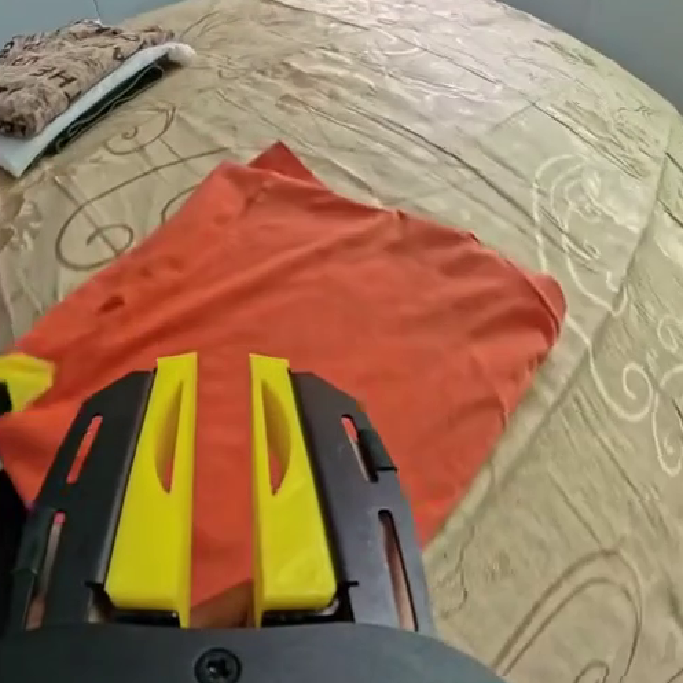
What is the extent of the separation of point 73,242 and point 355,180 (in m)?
0.39

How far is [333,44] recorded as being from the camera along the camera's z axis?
0.77m

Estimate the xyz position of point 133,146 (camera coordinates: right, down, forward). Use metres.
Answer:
(-0.315, -0.330, 0.524)

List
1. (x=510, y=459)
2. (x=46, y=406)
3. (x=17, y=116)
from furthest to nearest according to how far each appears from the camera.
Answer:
1. (x=17, y=116)
2. (x=510, y=459)
3. (x=46, y=406)

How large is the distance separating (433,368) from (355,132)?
418 mm

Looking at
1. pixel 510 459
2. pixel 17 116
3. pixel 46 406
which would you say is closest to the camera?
pixel 46 406

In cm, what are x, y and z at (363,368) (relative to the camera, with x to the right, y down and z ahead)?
(2.0, 2.4, 35.6)

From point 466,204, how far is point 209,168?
0.36 meters

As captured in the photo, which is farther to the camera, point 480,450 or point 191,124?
point 191,124

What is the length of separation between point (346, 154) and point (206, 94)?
12.61 inches

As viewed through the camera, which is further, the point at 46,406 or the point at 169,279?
the point at 169,279

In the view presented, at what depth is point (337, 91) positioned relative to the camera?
0.65 metres

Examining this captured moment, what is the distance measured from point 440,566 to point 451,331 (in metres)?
0.22

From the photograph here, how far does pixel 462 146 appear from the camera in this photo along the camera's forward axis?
59.3cm

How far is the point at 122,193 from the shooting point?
0.46 m

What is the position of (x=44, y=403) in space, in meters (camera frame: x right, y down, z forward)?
(-0.262, 0.052, 0.271)

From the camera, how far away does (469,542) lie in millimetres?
313

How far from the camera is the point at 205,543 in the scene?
0.849ft

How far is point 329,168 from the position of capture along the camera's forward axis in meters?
0.53

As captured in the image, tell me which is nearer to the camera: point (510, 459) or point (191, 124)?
point (510, 459)

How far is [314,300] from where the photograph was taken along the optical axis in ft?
1.25

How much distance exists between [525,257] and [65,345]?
55.3 cm

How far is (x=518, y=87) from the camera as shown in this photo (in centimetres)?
76.7
